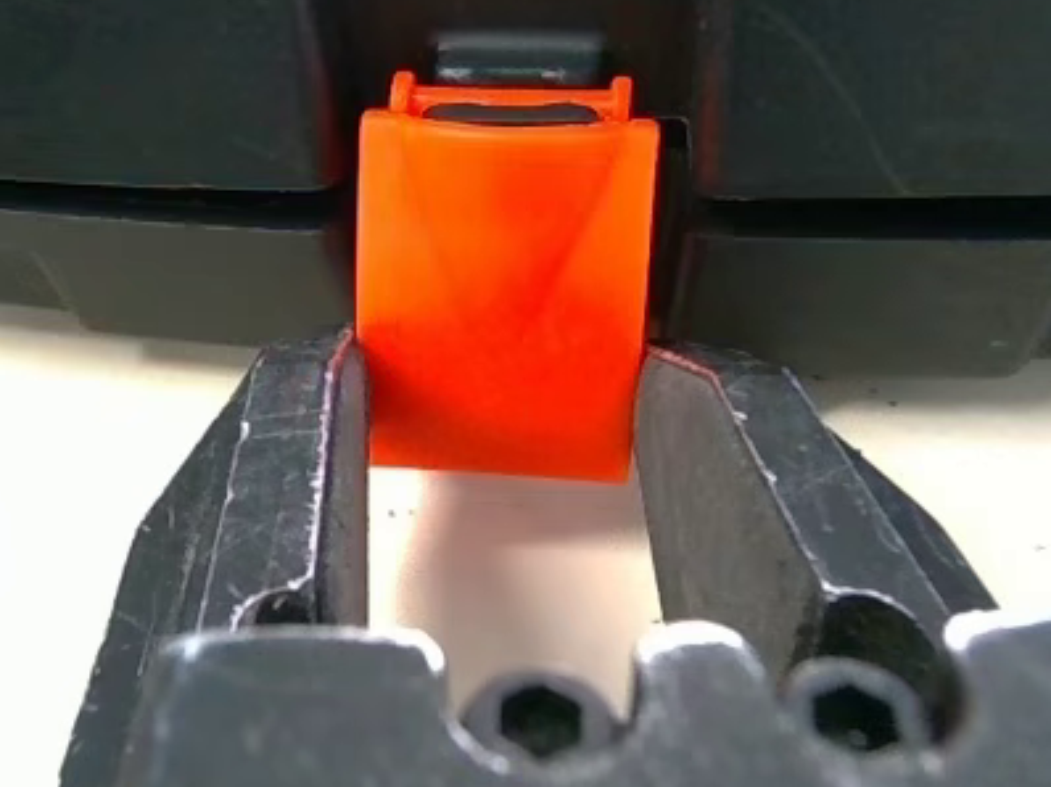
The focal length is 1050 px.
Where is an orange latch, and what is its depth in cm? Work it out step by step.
Pixel: (505, 207)
Edges: (497, 470), (510, 90)
Size in the image = √((510 − 497)² + (470 − 90)²) = 380 px
Physical size ≈ 3.7 cm
Distance from the camera = focal length × physical size / size in the image = 1050 × 3.7 / 380 = 10.2 cm
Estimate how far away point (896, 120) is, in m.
0.087
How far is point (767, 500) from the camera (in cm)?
7.1
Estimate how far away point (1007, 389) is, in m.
0.122
